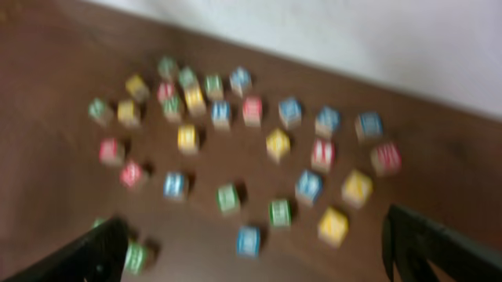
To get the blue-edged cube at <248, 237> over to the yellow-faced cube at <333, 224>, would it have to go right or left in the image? Right
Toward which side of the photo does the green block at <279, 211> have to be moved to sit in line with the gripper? Left
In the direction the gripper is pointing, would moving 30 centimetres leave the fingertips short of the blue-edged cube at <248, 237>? No
